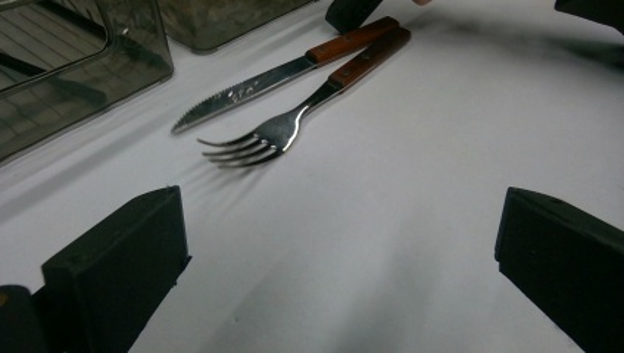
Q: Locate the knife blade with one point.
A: (243,91)
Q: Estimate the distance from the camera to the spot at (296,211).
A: 0.152 meters
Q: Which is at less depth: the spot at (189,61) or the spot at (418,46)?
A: the spot at (189,61)
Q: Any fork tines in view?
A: yes
